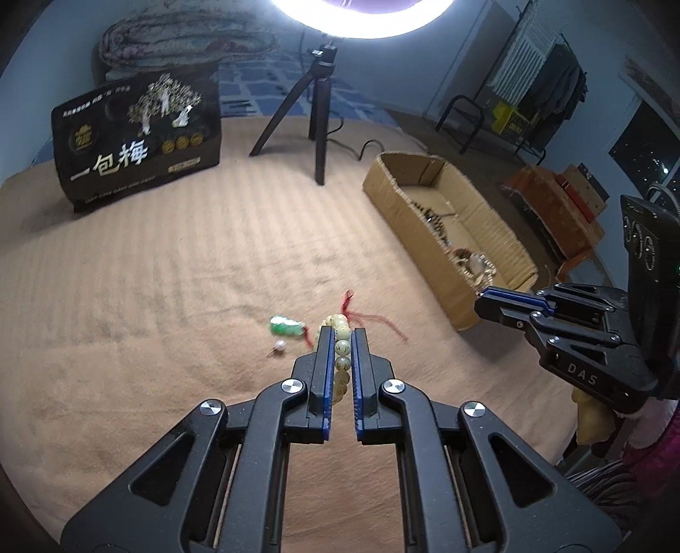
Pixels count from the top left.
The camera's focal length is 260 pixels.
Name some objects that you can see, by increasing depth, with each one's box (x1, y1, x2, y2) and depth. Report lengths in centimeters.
black tripod: [249, 45, 337, 185]; 27.8 cm
cardboard box: [363, 152, 538, 331]; 30.0 cm

